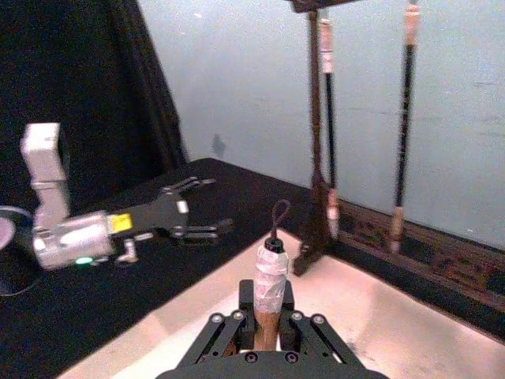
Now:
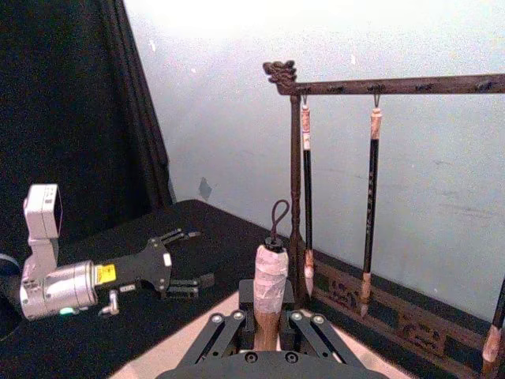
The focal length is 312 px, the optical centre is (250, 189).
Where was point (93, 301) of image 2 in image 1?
[109, 249]
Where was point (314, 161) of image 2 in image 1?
[333, 100]
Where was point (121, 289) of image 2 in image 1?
[137, 237]
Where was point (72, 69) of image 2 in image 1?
[71, 24]
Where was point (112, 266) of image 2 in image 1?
[126, 215]
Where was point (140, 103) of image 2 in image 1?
[144, 58]
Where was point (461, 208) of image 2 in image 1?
[504, 135]
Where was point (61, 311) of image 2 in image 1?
[78, 261]
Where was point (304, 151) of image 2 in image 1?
[325, 75]
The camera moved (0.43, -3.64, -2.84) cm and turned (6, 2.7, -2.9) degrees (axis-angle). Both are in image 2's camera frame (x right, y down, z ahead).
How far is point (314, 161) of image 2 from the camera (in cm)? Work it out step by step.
Same point in image 1: (333, 100)
Lens distortion: small
Corrected for the turn = (333, 100) rotated by (-6, -2.7, 2.9) degrees = (319, 139)
Shift in y = 139 − 161 = -22 px
Pixels from centre = 139 − 189 = -50 px
Depth = (focal length × move down − pixels from centre × move ahead) ÷ shift = (312 × (-3.64) − (-50) × (-2.84)) ÷ (-22) = (-1135.68 − 142) ÷ (-22) = -1277.68 ÷ (-22) = 58.1 cm
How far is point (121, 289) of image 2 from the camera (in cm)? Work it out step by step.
Same point in image 1: (137, 237)
Lens distortion: small
Corrected for the turn = (137, 237) rotated by (-6, -2.7, 2.9) degrees = (114, 266)
Shift in y = 266 − 289 = -23 px
Pixels from centre = 266 − 189 = 77 px
Depth = (focal length × move down − pixels from centre × move ahead) ÷ shift = (312 × (-3.64) − 77 × (-2.84)) ÷ (-23) = (-1135.68 − (-218.68)) ÷ (-23) = -917 ÷ (-23) = 39.9 cm
